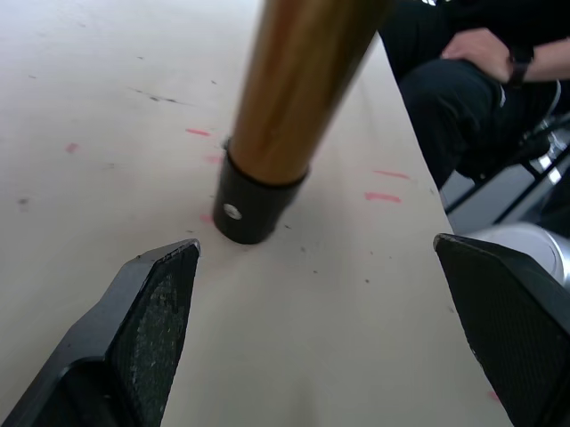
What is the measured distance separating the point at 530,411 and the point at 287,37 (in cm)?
9.0

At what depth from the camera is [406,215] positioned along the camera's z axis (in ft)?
0.612

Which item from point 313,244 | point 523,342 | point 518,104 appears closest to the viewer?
point 523,342

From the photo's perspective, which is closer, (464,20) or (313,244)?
(313,244)

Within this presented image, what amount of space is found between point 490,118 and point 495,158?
15.4cm

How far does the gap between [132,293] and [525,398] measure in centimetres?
7.7

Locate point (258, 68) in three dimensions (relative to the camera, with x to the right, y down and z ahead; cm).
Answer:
(-0.7, -3.7, 9.0)

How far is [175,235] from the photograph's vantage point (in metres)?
0.137

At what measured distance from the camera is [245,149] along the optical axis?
11.1 cm

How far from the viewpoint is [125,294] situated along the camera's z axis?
65 millimetres

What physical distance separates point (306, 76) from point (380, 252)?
102 mm

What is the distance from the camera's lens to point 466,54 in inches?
29.22

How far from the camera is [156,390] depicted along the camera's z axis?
0.226 feet

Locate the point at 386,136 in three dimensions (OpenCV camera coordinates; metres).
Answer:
(0.065, -0.050, 0.230)

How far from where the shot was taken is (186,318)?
0.293 ft

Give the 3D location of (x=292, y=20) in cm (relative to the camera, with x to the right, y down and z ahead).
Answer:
(0.1, -4.2, 7.6)

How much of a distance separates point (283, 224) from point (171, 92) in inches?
3.98

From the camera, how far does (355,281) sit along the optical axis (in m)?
0.149

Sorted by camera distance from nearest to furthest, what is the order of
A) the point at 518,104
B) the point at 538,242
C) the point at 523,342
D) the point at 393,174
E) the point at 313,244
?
the point at 523,342 → the point at 313,244 → the point at 393,174 → the point at 538,242 → the point at 518,104

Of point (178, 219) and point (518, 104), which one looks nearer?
point (178, 219)

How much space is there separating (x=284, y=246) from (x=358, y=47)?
0.088m

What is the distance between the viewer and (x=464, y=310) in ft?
0.292

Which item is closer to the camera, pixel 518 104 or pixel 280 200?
pixel 280 200
